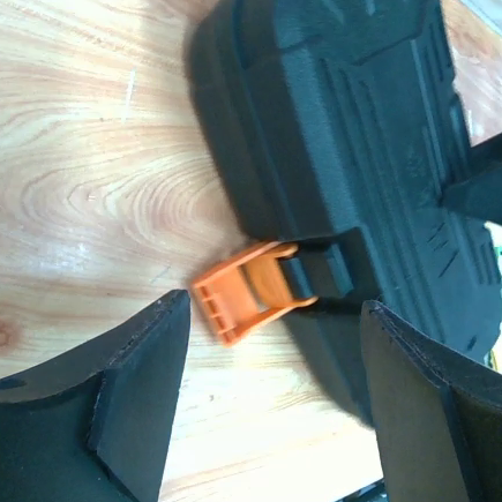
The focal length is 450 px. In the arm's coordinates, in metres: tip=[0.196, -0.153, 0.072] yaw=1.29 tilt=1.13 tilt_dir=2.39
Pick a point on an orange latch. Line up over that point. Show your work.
Orange latch: at (224, 290)
Spot straight below the gripper: (166, 297)
Gap right in the image ≈ 0.028 m
Gap up in the image ≈ 0.004 m
Image right, in the arm's axes = (cos(yaw), sin(yaw)) = (cos(1.29), sin(1.29)) = (0.277, 0.961)
Image up, in the arm's axes = (-sin(yaw), cos(yaw)) = (-0.961, 0.277)
Move = gap right × image right + gap up × image up = 0.028 × (0.277, 0.961) + 0.004 × (-0.961, 0.277) = (0.004, 0.028) m
Target = tip + move = (0.196, -0.153) + (0.004, 0.028) = (0.200, -0.125) m
Length of the move = √(0.004² + 0.028²) = 0.028 m
Already lined up (within 0.02 m)? 0.028 ≥ 0.02, so no
